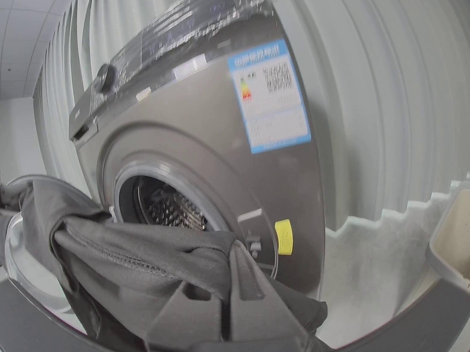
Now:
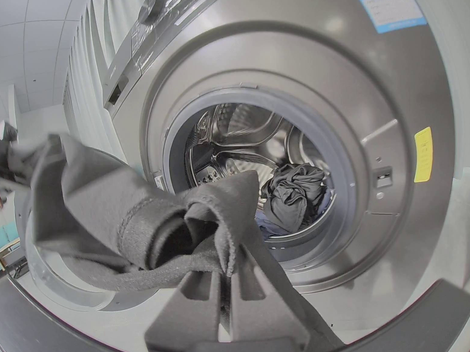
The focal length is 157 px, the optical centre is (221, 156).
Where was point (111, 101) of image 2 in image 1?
[76, 137]
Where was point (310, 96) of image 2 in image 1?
[203, 185]
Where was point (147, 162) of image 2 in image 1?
[104, 195]
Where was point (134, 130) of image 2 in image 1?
[93, 169]
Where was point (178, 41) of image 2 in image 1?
[120, 120]
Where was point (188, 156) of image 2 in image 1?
[137, 194]
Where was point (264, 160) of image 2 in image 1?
hidden
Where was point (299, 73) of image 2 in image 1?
[196, 168]
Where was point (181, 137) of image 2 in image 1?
[128, 184]
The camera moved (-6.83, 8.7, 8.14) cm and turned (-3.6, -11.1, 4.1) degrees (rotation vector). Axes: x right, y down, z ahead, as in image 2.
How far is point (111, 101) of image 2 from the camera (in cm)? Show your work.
In image 1: (76, 137)
Lens distortion: too large to triangulate
Depth ~ 32.9 cm
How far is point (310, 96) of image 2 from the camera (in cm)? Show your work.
In image 1: (203, 185)
Lens distortion: too large to triangulate
Depth ~ 13.8 cm
